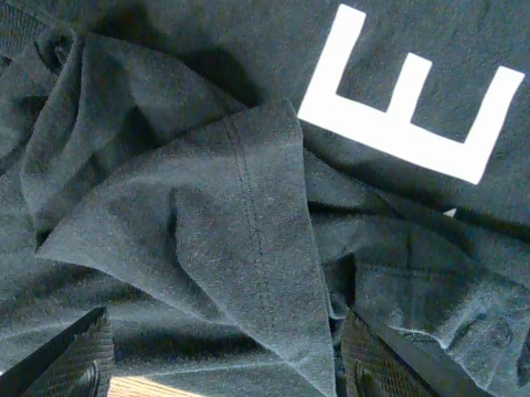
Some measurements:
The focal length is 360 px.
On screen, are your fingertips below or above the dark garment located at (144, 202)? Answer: The fingertips appear below the dark garment located at (144, 202) in the 2D image.
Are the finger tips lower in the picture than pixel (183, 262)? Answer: Yes.
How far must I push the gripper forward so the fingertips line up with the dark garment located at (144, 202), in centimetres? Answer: Close to 4.3 centimetres.
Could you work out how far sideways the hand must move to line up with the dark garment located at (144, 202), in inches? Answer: Maybe 1.2 inches to the left.
